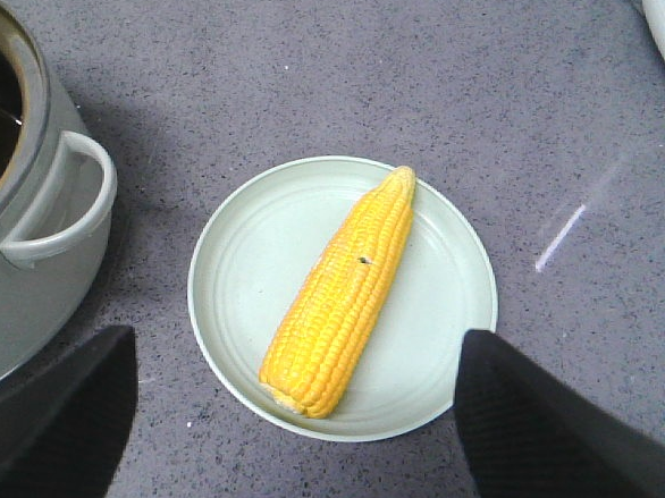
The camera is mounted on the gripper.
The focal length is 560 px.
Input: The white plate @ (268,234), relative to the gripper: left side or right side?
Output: Left
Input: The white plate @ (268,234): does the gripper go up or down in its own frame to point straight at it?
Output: Down
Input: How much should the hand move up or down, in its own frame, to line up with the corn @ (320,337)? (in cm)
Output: Down 10.0 cm
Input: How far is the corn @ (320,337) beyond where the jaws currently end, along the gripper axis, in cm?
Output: 17.2 cm
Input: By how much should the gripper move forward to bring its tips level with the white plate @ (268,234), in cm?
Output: 26.5 cm
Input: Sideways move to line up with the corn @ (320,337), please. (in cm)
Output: Right 1.2 cm
